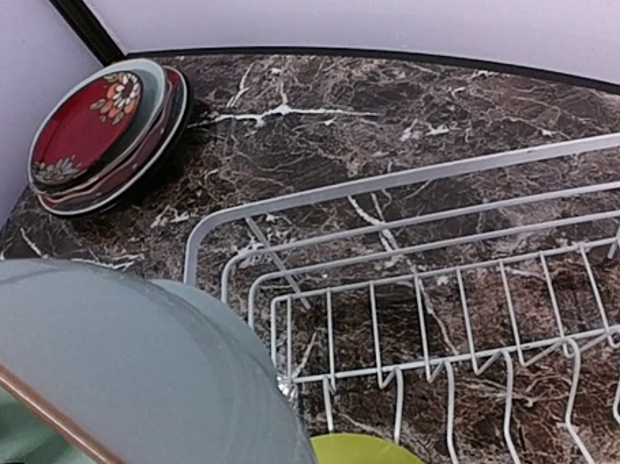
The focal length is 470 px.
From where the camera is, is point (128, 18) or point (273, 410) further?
point (128, 18)

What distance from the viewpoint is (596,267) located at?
0.292 metres

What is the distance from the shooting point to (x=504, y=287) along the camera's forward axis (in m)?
0.308

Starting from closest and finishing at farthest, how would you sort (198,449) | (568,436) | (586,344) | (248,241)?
(198,449), (568,436), (586,344), (248,241)

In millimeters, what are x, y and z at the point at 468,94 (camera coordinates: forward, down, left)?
(403, -128, -145)

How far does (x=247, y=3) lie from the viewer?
50.6 cm

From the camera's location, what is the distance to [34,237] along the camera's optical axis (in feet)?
1.654

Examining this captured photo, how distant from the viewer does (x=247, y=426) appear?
66 millimetres

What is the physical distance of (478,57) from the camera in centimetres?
44.2

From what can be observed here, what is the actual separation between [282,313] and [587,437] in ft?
0.778

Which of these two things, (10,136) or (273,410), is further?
(10,136)

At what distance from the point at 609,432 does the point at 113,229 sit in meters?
0.473

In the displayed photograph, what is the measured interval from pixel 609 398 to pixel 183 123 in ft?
1.448

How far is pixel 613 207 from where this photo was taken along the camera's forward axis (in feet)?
1.012

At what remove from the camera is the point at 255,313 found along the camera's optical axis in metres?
0.358

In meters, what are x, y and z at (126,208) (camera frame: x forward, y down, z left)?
(0.468, -0.026, 0.194)

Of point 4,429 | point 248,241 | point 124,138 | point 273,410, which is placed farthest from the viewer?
point 124,138

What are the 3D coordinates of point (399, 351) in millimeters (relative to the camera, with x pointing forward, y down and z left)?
(310, 82, -62)

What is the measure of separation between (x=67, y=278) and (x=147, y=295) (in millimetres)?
16

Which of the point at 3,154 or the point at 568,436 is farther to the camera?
the point at 3,154

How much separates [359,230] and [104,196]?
25.7cm

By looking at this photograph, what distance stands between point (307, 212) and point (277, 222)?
27 mm

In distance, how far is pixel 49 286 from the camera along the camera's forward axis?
6.4 centimetres
